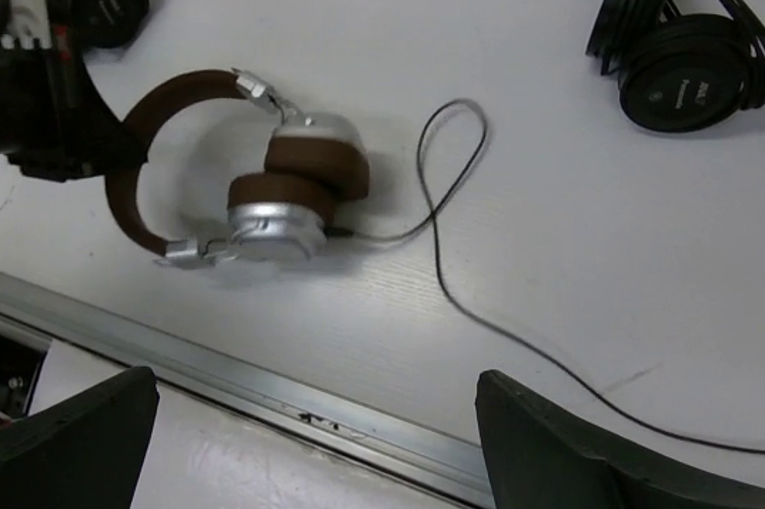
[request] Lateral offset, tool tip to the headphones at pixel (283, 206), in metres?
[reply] 0.031 m to the left
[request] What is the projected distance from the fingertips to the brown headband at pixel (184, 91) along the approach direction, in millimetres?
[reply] 332 mm
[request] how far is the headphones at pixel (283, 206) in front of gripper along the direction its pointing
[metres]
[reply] 0.218 m
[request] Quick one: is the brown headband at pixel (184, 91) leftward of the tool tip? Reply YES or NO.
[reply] YES
